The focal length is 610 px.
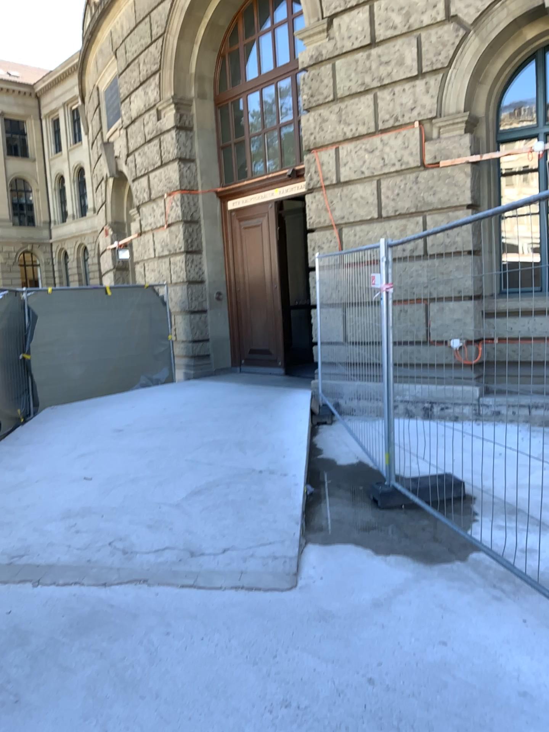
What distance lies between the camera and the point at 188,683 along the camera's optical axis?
8.11 feet

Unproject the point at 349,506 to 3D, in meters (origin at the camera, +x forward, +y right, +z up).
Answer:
(4.53, 0.54, -1.05)

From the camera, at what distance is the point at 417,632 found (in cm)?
280

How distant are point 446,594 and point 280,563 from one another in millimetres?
945

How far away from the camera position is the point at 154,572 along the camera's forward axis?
355 cm

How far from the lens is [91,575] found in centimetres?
354

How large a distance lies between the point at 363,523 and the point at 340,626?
1376 millimetres

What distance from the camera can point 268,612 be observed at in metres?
3.06

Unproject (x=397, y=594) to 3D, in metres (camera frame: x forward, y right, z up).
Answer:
(3.18, 0.63, -1.20)

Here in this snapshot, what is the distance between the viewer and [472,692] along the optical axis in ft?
7.71

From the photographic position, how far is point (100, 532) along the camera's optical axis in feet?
13.5

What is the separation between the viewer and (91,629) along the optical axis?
294 cm

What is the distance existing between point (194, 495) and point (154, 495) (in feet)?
1.05

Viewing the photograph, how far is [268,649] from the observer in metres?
2.71

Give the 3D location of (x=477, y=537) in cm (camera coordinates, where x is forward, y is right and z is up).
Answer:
(393, 130, -111)
